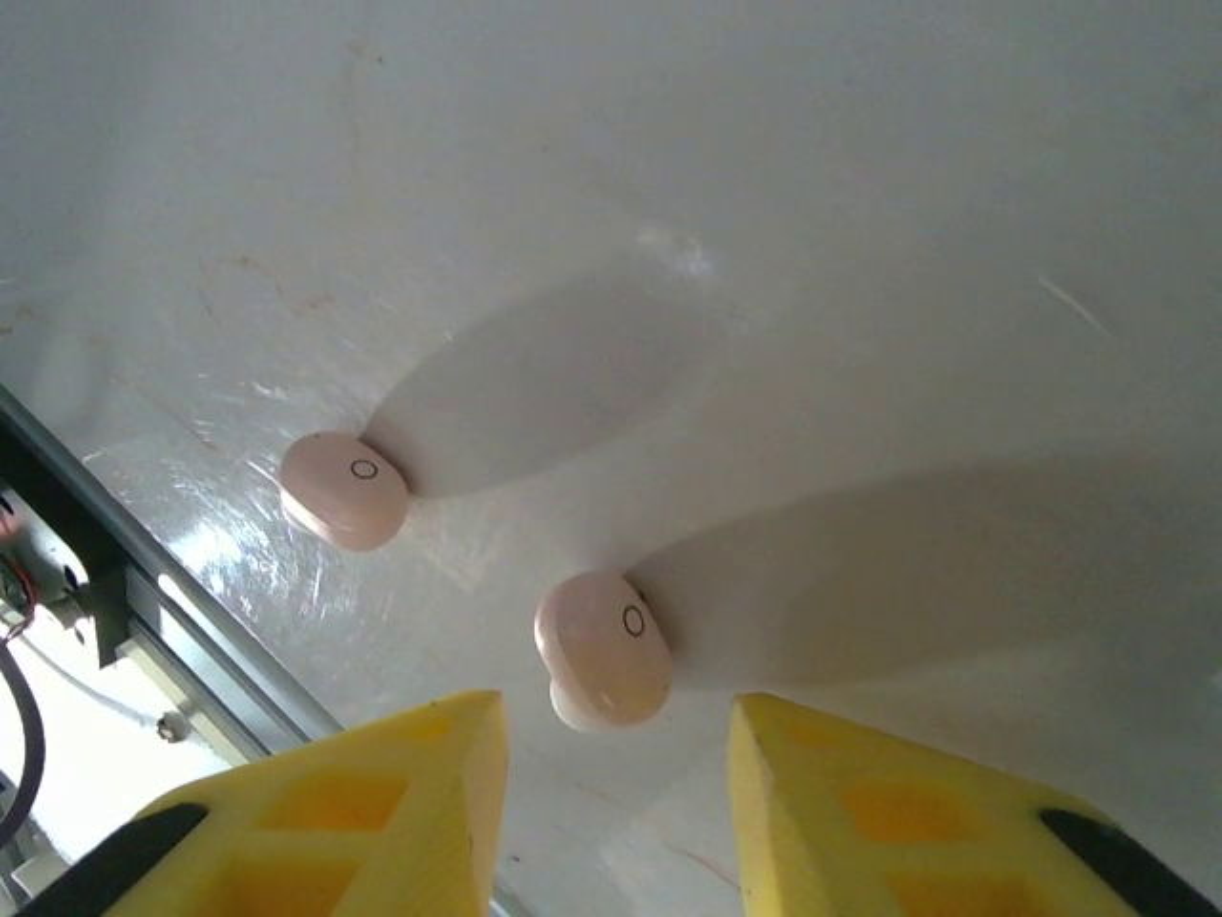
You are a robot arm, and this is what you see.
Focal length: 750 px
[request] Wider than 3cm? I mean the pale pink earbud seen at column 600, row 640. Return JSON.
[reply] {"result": false}
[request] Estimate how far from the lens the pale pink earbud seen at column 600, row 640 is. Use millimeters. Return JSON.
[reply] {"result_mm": 97}
